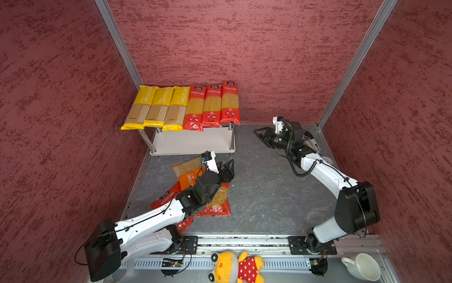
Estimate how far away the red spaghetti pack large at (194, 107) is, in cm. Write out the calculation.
True size ≈ 7.8 cm
Edges: (186, 106), (203, 108)
Size in pixels = sqrt((203 - 186)^2 + (108 - 106)^2) = 17 px
Focal length ≈ 170 px
Depth = focal length * true size / size in pixels = 170 * 7.8 / 17 = 78.0 cm
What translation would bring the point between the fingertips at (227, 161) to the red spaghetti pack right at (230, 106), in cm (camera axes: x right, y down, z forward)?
1.6, -25.6, 3.1
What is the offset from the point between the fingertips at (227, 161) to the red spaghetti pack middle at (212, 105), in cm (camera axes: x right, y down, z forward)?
-6.9, -25.7, 2.5
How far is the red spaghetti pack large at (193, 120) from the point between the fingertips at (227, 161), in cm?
23.2
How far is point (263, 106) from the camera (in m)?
1.137
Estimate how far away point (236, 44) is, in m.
0.838
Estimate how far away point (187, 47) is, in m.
0.854
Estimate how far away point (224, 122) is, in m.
0.747
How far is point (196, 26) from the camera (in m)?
0.781
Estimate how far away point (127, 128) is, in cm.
71.6
